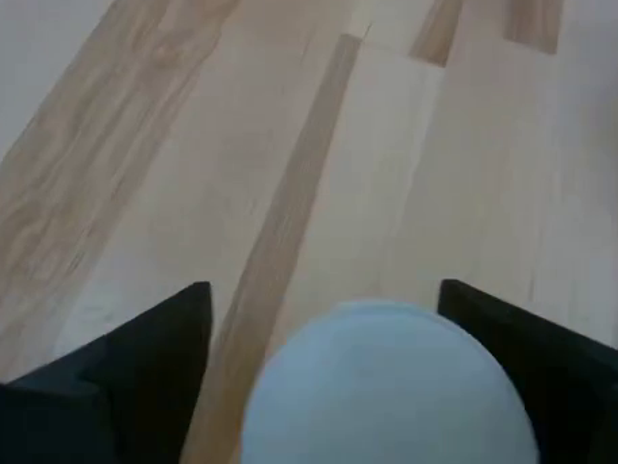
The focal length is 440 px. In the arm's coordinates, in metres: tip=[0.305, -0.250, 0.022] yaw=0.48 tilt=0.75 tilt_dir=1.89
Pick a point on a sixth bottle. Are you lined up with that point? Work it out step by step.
Sixth bottle: pixel (384, 384)
Spot straight below the gripper: (308, 323)
Gap right in the picture ≈ 0.000 m
Gap up in the picture ≈ -0.021 m
Picture right, in the arm's axes = (cos(yaw), sin(yaw)) = (cos(0.48), sin(0.48)) = (0.887, 0.462)
Picture up, in the arm's axes = (-sin(yaw), cos(yaw)) = (-0.462, 0.887)
Move = gap right × picture right + gap up × picture up = 0.000 × (0.887, 0.462) + (-0.021) × (-0.462, 0.887) = (0.010, -0.019) m
Target = tip + move = (0.305, -0.250) + (0.010, -0.019) = (0.315, -0.269) m
Distance to move = √(0.010² + (-0.019)²) = 0.021 m
Lined up (within 0.02 m)? 0.021 ≥ 0.02, so no
